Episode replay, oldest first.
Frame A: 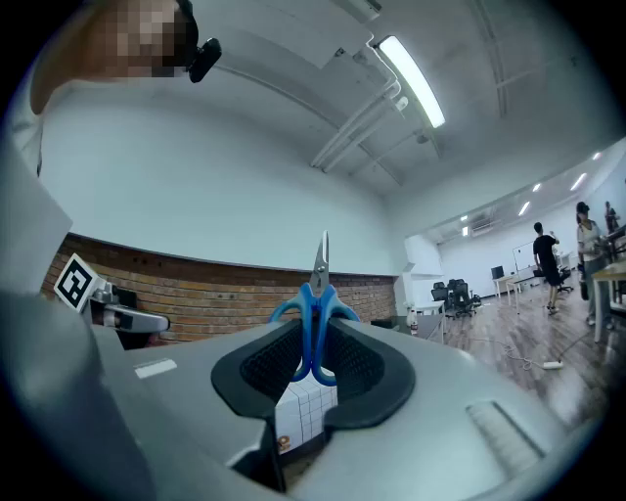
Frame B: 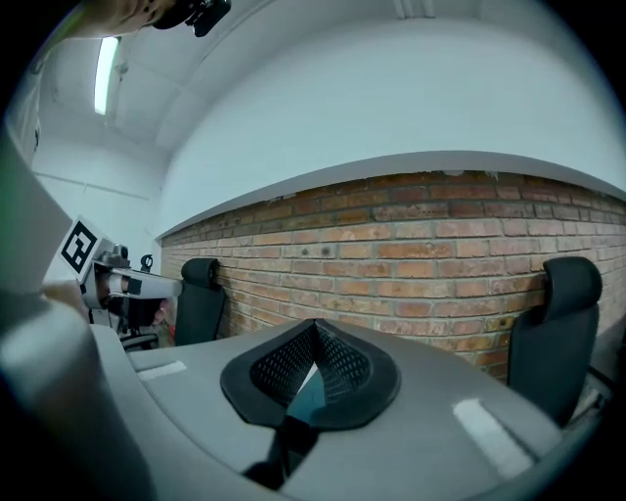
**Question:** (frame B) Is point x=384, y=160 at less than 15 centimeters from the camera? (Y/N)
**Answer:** N

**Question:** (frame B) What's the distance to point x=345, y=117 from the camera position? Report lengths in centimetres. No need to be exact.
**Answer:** ~37 centimeters

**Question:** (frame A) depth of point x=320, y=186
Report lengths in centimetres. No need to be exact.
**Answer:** ~173 centimeters

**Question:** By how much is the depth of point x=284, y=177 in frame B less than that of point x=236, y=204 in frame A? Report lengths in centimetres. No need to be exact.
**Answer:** 60 centimeters

